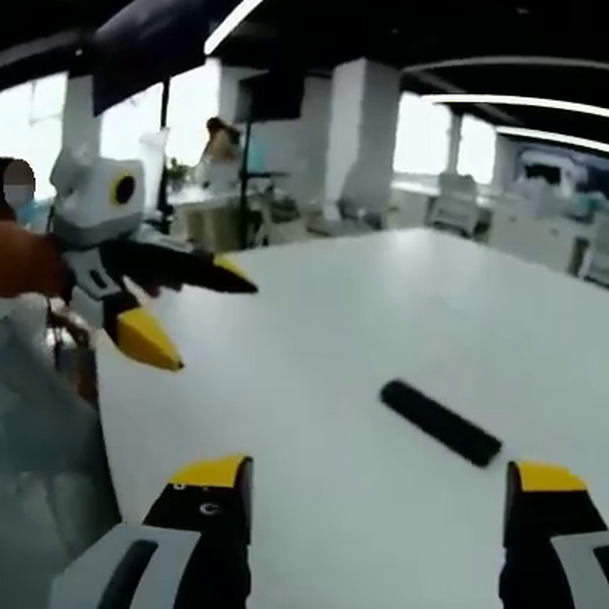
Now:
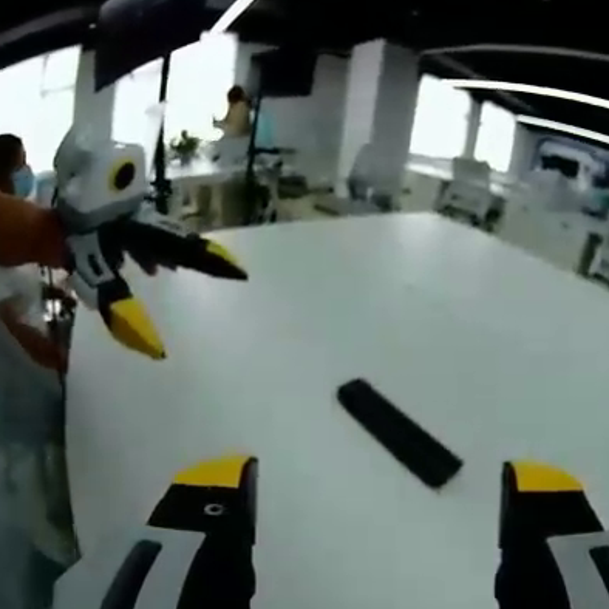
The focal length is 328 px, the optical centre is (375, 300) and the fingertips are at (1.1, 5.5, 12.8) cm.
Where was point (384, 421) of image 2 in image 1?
[427, 414]
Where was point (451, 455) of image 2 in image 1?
[491, 439]
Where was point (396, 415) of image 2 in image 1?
[437, 408]
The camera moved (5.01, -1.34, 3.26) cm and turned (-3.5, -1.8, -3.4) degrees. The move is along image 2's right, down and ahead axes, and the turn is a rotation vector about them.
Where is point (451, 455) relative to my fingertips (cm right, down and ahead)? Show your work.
In image 1: (491, 439)
Lens distortion: too large to triangulate
Depth by eye ≈ 27.4 cm
Right of the camera ≈ 7.0 cm
Down from the camera ≈ 14.4 cm
Offset = (right, down, depth) − fingertips = (7.0, 14.4, 27.4) − (1.1, 5.5, 12.8) = (5.9, 8.9, 14.6) cm
Between the fingers? no
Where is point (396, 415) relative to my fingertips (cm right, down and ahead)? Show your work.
In image 1: (437, 408)
Lens distortion: small
Corrected for the turn = (437, 408) rotated by (3.5, 1.8, 3.4) degrees = (441, 391)
Shift in x = 441 − 396 = 45 px
Pixels from centre = 441 − 375 = 66 px
Depth = (focal length × move right − pixels from centre × move ahead) ÷ shift = (328 × 5.01 − 66 × 3.26) ÷ 45 = (1643.28 − 215.16) ÷ 45 = 1428.12 ÷ 45 = 31.7 cm
Right of the camera ≈ 2.1 cm
Down from the camera ≈ 11.5 cm
Offset = (right, down, depth) − fingertips = (2.1, 11.5, 31.7) − (1.1, 5.5, 12.8) = (1.0, 6.0, 18.9) cm
Between the fingers? no
